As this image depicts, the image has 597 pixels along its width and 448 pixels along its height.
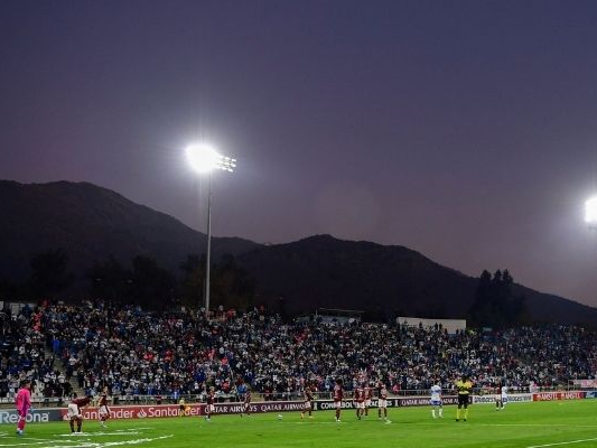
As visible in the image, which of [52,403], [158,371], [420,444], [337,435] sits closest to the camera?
[420,444]

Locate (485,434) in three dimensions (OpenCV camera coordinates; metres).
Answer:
(7.86, 8.83, 34.48)

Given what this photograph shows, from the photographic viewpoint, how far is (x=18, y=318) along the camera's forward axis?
59524mm

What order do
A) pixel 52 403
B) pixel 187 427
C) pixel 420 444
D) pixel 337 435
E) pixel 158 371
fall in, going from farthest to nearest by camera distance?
1. pixel 158 371
2. pixel 52 403
3. pixel 187 427
4. pixel 337 435
5. pixel 420 444

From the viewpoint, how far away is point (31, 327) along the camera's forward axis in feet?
193

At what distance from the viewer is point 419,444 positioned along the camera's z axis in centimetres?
2959

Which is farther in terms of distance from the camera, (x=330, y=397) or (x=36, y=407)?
(x=330, y=397)

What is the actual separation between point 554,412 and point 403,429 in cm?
2010

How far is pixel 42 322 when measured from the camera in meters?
60.4

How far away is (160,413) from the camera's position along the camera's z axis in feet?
173

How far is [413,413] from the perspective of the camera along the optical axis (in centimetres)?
5542

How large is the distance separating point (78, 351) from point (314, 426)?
2335 cm

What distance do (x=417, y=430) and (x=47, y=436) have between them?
16.1m

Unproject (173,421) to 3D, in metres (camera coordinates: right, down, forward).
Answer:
(-7.20, 11.35, 47.53)

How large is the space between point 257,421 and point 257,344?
26079 mm

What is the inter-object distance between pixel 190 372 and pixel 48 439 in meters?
28.8

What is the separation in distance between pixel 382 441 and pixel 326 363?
148ft

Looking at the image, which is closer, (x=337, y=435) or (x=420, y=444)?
(x=420, y=444)

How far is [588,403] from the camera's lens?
235ft

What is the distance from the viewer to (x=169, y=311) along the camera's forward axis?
2999 inches

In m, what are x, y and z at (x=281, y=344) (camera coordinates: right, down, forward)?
(-1.54, 11.08, 75.93)

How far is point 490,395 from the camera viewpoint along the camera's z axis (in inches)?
3055

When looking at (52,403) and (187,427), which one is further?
(52,403)
